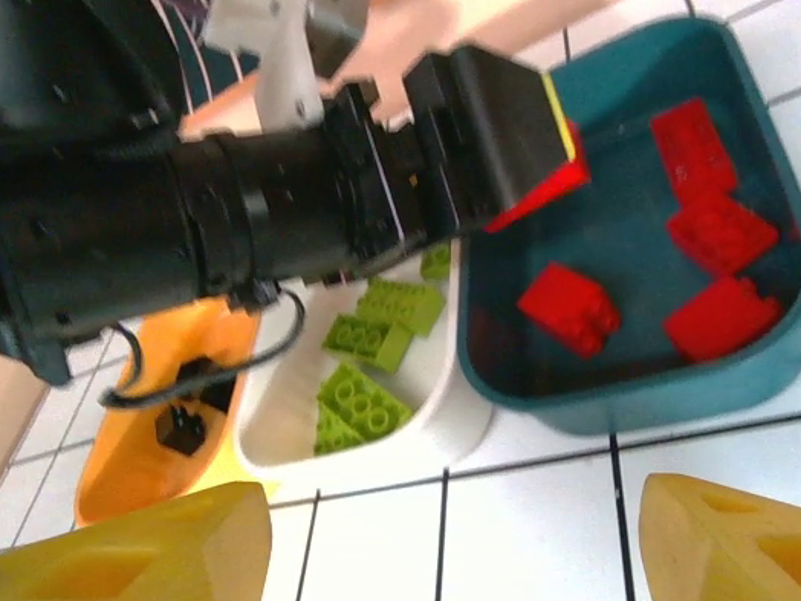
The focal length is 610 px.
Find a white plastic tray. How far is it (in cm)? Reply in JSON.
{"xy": [277, 410], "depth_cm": 40.1}
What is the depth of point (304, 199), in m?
0.203
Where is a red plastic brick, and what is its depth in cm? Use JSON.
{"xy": [716, 228], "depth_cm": 31.0}
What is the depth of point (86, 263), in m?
0.168
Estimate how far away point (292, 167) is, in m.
0.204
